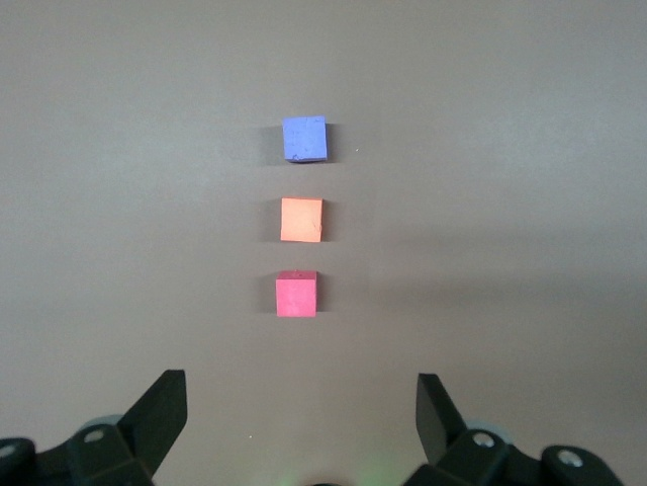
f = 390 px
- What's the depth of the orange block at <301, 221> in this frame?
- I'd estimate 586 mm.
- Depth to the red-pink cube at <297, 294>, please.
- Maybe 601 mm.
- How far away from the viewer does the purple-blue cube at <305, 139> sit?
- The camera is 567 mm from the purple-blue cube at <305, 139>.
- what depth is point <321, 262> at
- Roughly 654 mm from the viewpoint.
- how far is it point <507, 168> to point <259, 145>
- Best guess: 402 mm.
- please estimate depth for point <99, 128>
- Its depth is about 621 mm.
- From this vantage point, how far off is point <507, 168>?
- It's 629 mm away.
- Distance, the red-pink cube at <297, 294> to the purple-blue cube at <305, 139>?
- Close to 231 mm.
